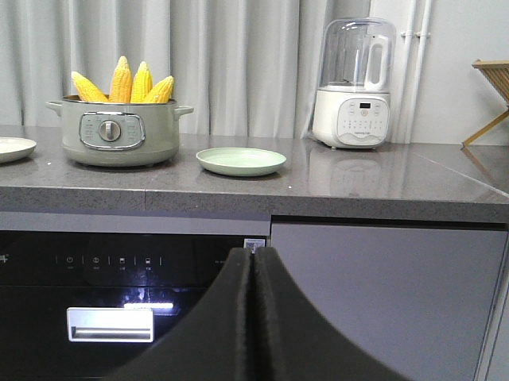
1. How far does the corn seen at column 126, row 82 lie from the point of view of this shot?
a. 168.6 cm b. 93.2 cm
b. 93.2 cm
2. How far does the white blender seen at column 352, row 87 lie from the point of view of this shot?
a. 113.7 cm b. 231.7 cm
a. 113.7 cm
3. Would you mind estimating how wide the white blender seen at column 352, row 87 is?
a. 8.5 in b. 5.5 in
a. 8.5 in
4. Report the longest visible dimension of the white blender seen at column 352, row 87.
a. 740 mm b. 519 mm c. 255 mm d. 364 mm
d. 364 mm
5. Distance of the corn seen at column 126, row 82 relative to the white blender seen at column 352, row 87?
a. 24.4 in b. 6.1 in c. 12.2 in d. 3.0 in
a. 24.4 in
